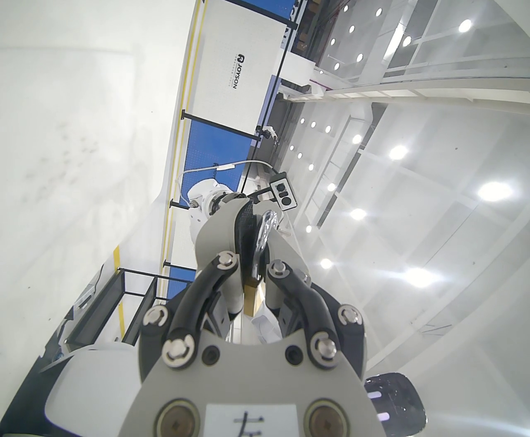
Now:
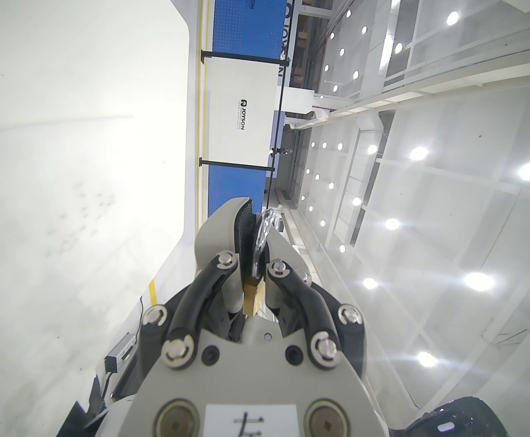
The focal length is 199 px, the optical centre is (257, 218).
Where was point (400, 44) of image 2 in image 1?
[409, 38]
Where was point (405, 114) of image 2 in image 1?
[396, 111]
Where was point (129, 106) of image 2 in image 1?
[127, 40]
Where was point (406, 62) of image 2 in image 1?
[410, 58]
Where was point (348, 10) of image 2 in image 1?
out of view
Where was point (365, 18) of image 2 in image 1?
[382, 1]
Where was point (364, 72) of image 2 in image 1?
[369, 57]
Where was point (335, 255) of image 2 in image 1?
[301, 233]
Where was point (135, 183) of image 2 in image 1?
[120, 131]
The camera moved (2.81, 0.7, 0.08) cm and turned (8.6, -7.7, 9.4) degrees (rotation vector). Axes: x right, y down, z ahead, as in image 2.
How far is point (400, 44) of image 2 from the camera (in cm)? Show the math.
Match in image 1: (409, 38)
Lens distortion: too large to triangulate
Depth ≈ 672.7 cm
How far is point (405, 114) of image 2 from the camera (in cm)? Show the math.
Match in image 1: (396, 111)
Lens distortion: too large to triangulate
Depth ≈ 726.1 cm
